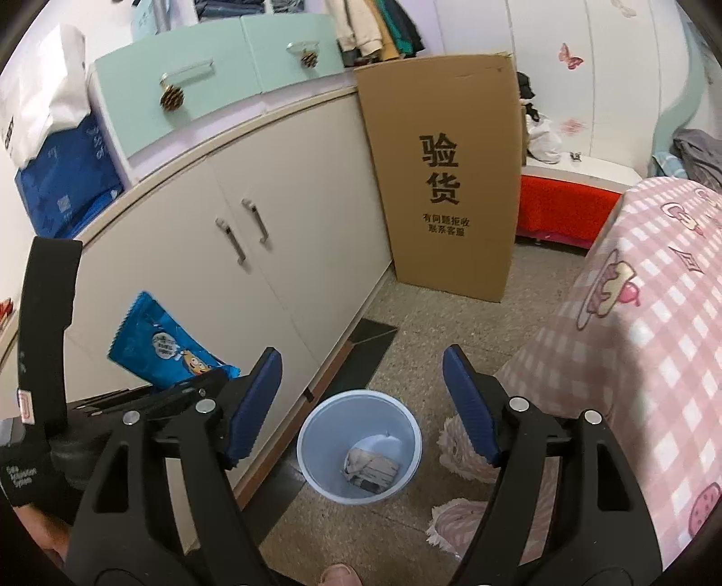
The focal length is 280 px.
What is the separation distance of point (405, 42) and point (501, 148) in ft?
1.746

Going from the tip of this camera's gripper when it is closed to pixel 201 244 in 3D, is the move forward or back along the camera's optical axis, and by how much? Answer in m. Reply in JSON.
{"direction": "forward", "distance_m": 0.296}

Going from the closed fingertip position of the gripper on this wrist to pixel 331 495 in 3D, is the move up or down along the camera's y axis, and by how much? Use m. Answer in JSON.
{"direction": "down", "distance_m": 0.355}

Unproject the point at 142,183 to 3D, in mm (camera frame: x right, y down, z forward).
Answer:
(-333, -142, 304)

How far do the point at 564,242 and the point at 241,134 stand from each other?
1245mm

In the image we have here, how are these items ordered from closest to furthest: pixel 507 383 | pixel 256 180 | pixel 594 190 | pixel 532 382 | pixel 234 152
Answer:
pixel 532 382, pixel 507 383, pixel 234 152, pixel 256 180, pixel 594 190

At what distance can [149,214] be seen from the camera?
32.8 centimetres

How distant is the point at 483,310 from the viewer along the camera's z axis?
927 millimetres

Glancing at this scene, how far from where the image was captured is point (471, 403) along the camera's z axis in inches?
3.18

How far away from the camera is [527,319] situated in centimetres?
84.8

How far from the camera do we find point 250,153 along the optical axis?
470 mm

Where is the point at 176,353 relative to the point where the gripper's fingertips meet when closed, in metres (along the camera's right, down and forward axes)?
(-0.125, 0.014, 0.021)

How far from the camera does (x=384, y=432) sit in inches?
25.29

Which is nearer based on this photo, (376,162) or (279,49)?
(279,49)

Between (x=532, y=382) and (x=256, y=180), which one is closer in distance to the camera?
(x=532, y=382)

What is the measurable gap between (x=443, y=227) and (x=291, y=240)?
1.590ft

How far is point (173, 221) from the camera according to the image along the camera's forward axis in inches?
14.52

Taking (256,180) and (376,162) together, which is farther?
(376,162)

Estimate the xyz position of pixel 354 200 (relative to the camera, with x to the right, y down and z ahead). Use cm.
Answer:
(-2.5, -22.6, 80.4)

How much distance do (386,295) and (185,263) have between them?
798 mm

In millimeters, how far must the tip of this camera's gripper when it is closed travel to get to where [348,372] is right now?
795

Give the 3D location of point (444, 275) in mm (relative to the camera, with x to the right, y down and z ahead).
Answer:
(295, -6, 984)

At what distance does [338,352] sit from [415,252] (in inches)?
17.21

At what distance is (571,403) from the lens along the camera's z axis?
0.381 feet

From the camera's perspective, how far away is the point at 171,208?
0.361 meters

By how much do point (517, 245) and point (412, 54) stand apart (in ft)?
3.081

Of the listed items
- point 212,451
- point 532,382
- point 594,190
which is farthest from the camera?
point 594,190
